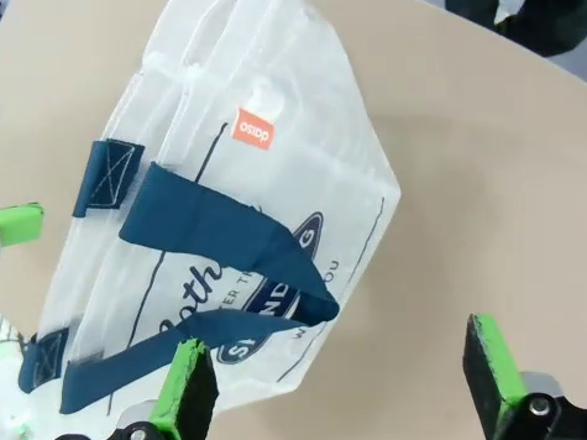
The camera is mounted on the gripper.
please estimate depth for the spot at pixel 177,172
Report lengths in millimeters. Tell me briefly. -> The spot at pixel 177,172 is at a depth of 212mm.
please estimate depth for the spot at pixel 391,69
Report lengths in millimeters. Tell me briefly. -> The spot at pixel 391,69 is at a depth of 423mm.
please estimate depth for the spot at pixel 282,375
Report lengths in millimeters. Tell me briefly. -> The spot at pixel 282,375 is at a depth of 422mm.
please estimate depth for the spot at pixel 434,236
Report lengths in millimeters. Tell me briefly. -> The spot at pixel 434,236 is at a depth of 421mm.
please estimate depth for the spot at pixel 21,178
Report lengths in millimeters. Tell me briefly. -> The spot at pixel 21,178 is at a depth of 544mm.
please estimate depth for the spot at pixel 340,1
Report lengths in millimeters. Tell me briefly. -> The spot at pixel 340,1 is at a depth of 432mm.
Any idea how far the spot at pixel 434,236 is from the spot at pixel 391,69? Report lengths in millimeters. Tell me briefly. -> The estimated distance from the spot at pixel 391,69 to the spot at pixel 434,236 is 170mm.
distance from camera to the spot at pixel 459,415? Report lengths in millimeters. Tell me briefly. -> The range from the camera to the spot at pixel 459,415 is 419mm.
